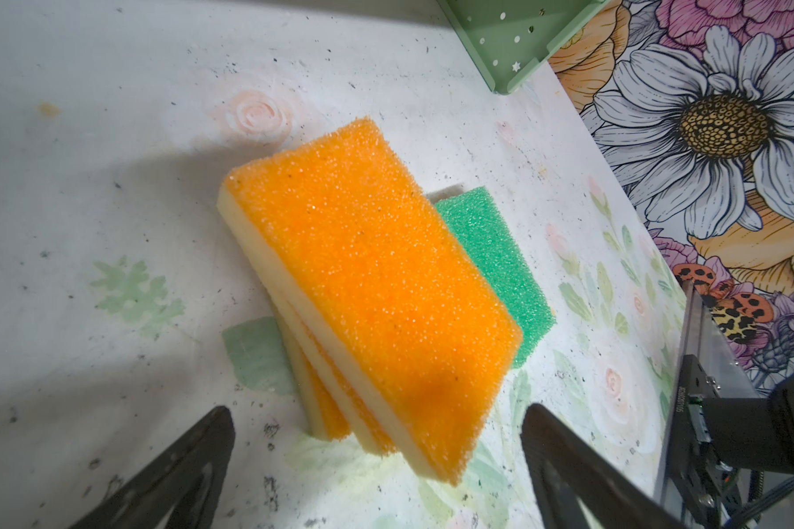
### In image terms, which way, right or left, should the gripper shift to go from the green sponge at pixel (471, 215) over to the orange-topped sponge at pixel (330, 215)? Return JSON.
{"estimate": "left"}

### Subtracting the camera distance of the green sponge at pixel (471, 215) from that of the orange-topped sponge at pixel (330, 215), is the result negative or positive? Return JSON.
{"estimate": "negative"}

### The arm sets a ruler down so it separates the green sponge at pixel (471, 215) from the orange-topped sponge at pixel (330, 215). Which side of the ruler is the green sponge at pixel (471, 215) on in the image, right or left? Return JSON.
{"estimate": "right"}

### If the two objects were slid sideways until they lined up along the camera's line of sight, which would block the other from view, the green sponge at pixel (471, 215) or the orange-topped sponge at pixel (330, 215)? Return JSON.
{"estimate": "the orange-topped sponge"}

